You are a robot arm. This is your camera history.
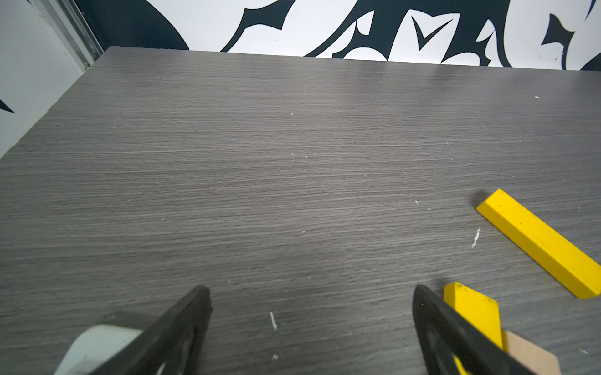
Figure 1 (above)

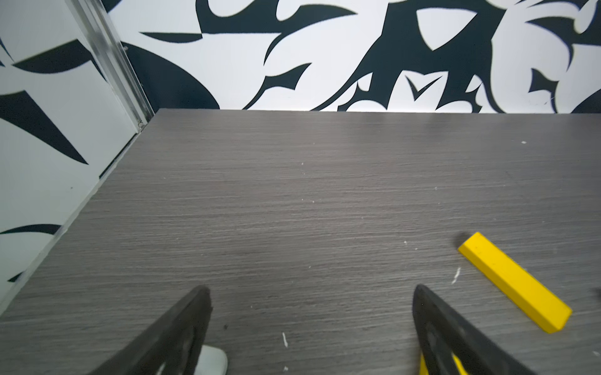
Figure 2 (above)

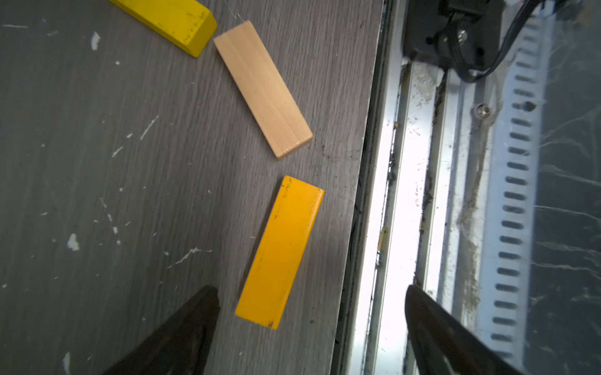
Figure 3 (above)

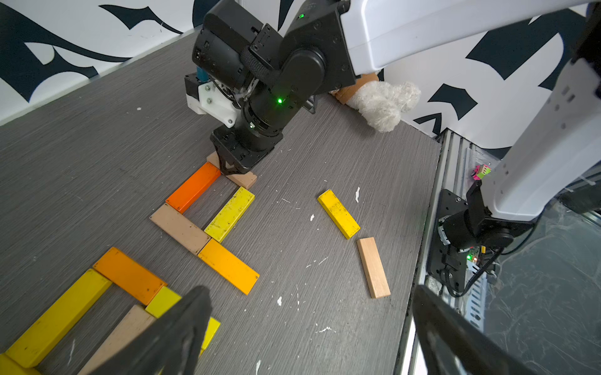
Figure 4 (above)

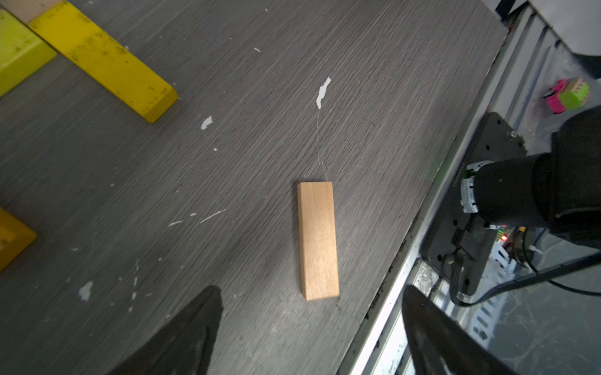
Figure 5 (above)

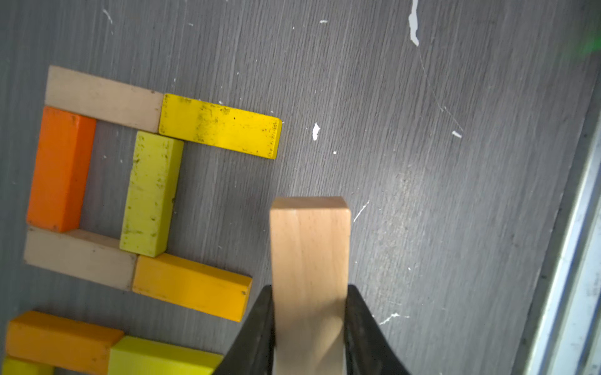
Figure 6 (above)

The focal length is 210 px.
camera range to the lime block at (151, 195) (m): 0.16
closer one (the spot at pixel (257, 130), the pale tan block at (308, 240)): pale tan block at (308, 240)
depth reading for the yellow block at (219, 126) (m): 0.16
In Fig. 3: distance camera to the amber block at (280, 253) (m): 0.14
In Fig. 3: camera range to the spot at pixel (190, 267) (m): 0.15
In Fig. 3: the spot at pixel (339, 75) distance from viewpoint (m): 0.17
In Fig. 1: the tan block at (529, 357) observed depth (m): 0.12
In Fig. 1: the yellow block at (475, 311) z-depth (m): 0.14
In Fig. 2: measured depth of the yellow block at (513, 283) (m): 0.21
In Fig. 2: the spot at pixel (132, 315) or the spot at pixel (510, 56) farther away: spot at pixel (510, 56)
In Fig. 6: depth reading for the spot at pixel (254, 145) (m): 0.16
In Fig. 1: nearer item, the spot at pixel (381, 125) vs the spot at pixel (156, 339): spot at pixel (156, 339)
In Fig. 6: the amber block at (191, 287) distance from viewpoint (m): 0.17
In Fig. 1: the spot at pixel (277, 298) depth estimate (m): 0.14
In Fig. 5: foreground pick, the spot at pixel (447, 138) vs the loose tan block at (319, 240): loose tan block at (319, 240)
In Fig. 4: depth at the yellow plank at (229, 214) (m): 0.34
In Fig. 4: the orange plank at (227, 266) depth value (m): 0.31
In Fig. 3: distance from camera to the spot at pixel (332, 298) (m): 0.15
